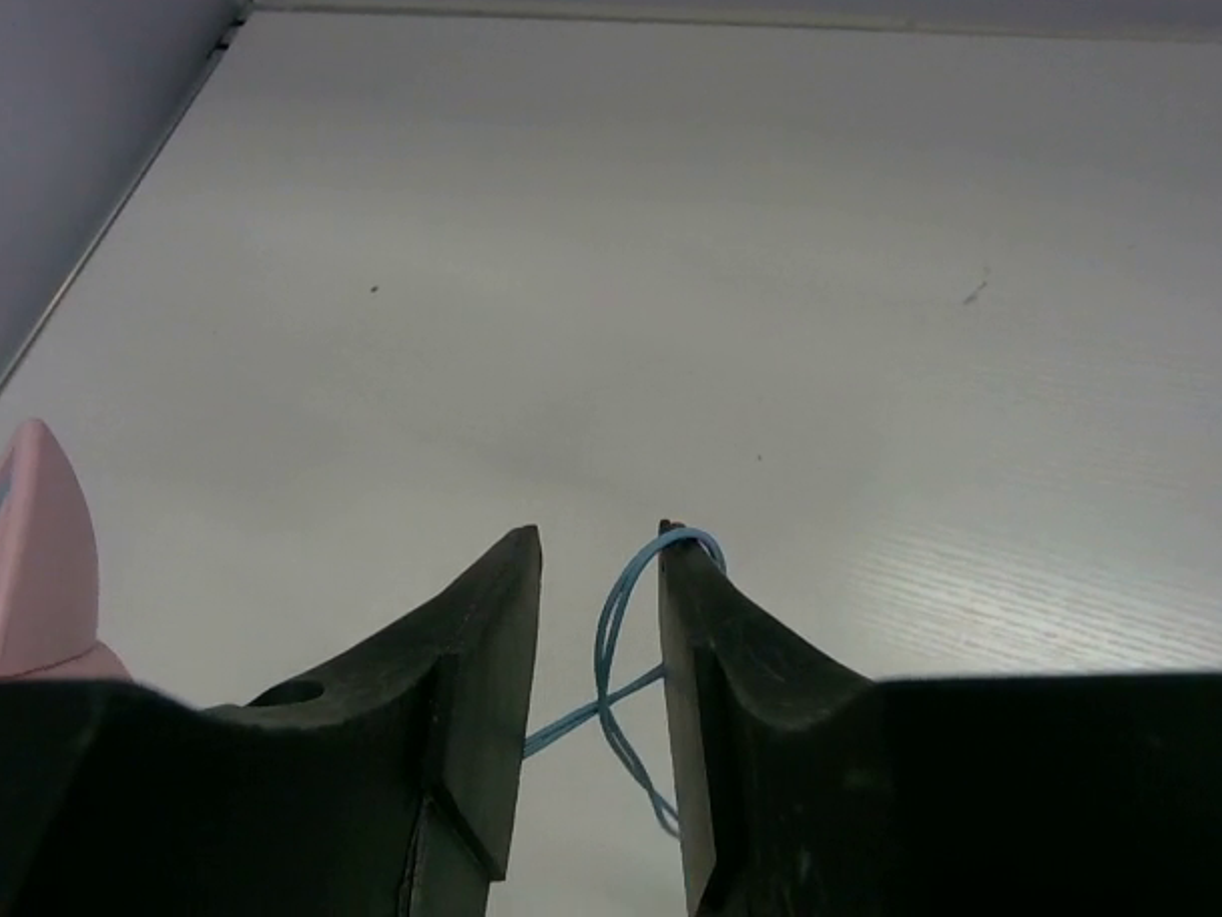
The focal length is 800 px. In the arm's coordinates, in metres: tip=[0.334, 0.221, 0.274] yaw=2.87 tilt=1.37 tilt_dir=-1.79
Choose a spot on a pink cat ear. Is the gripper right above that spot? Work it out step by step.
Pink cat ear: at (31, 556)
Going straight down, the gripper lands at: (757, 729)
Error right in the image ≈ -0.102 m
Error up in the image ≈ -0.002 m
Image right, in the arm's axes = (cos(yaw), sin(yaw)) = (cos(2.87), sin(2.87)) = (-0.963, 0.268)
Image up, in the arm's axes = (-sin(yaw), cos(yaw)) = (-0.268, -0.963)
Move = error right × image right + error up × image up = -0.102 × (-0.963, 0.268) + (-0.002) × (-0.268, -0.963) = (0.099, -0.025) m
Goal = tip + move = (0.334, 0.221) + (0.099, -0.025) = (0.433, 0.196) m
Length of the move = √(0.099² + (-0.025)²) = 0.102 m
Lined up (within 0.02 m)? 0.102 ≥ 0.02, so no
